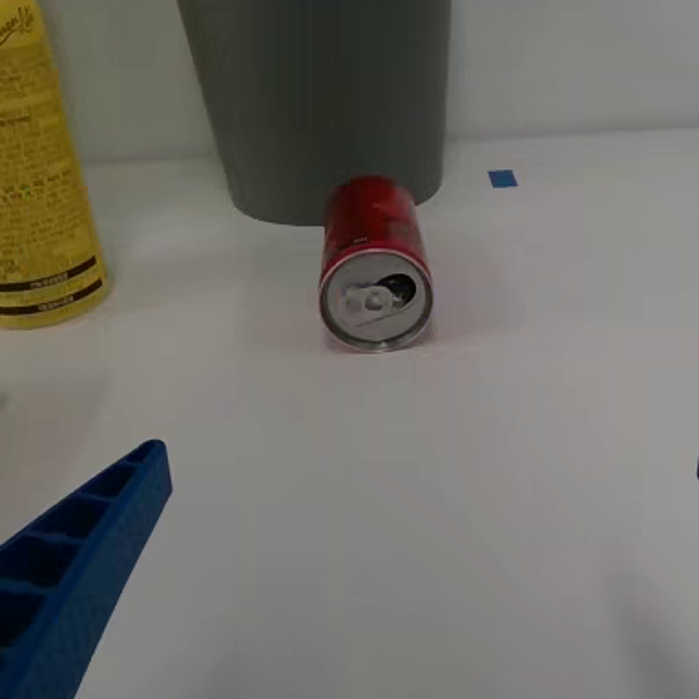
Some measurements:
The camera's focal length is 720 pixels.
> width check, the red can vs 4 inches: is it wider
A: No
B: Yes
A
> What's the depth to the bottle?
A: 8.2 inches
B: 13.9 inches
B
> Could you estimate how far the red can is from the camera?
A: 6.1 inches
B: 12.7 inches
B
